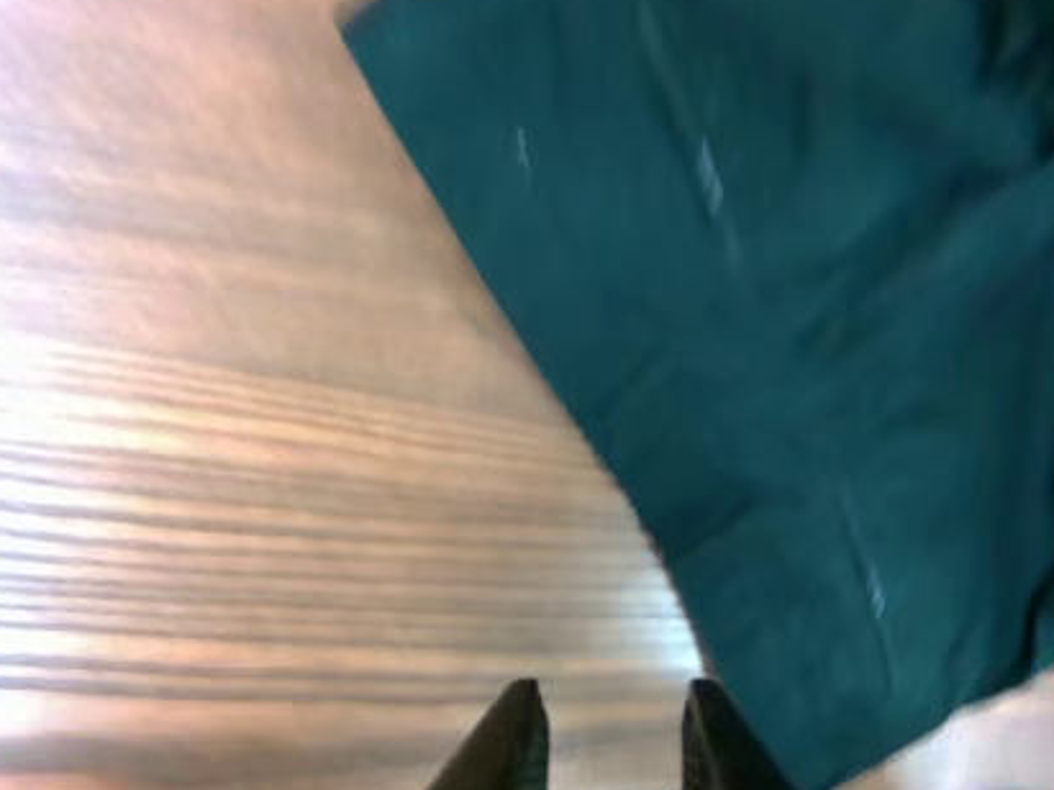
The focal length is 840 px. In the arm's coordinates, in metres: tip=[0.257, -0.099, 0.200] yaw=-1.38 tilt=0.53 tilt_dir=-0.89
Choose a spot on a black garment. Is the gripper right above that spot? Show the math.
Black garment: pixel (1006, 421)
Going straight down, the gripper lands at: (326, 400)
Gap right in the picture ≈ 0.334 m
Gap up in the picture ≈ -0.035 m
Picture right, in the arm's axes = (cos(yaw), sin(yaw)) = (cos(-1.38), sin(-1.38)) = (0.190, -0.982)
Picture up, in the arm's axes = (-sin(yaw), cos(yaw)) = (0.982, 0.190)
Move = gap right × picture right + gap up × picture up = 0.334 × (0.190, -0.982) + (-0.035) × (0.982, 0.190) = (0.029, -0.335) m
New position = tip + move = (0.257, -0.099) + (0.029, -0.335) = (0.286, -0.434) m
Length of the move = √(0.029² + (-0.335)²) = 0.336 m
Lined up (within 0.02 m)? 0.336 ≥ 0.02, so no
